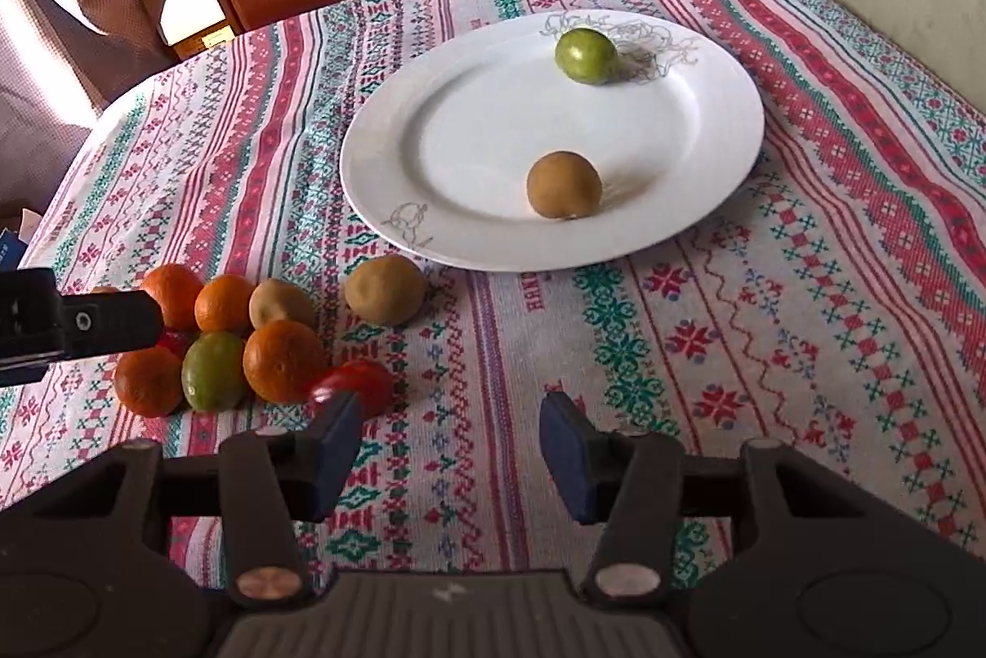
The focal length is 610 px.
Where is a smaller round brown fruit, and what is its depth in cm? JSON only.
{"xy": [562, 181], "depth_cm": 23.1}
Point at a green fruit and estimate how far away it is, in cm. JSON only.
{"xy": [212, 377], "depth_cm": 21.8}
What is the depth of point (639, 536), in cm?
6.5
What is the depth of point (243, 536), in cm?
6.5
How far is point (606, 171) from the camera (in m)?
0.260
